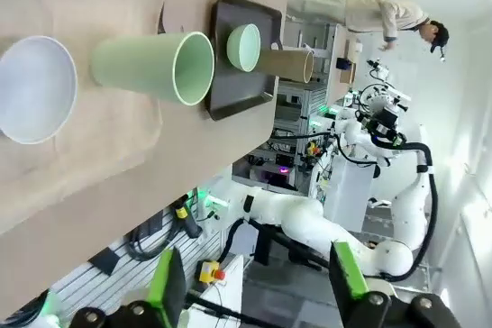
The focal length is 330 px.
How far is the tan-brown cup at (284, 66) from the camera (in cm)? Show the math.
Physical size ~ 7.8 cm
Edge pixels: (282, 77), (289, 49)
Apparent size = sqrt((289 - 282)**2 + (77 - 49)**2) = 29 px
Depth = focal length * physical size / apparent size = 330 * 7.8 / 29 = 88.8 cm
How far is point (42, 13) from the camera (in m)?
0.29
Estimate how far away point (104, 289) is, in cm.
67.5
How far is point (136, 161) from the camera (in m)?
0.54
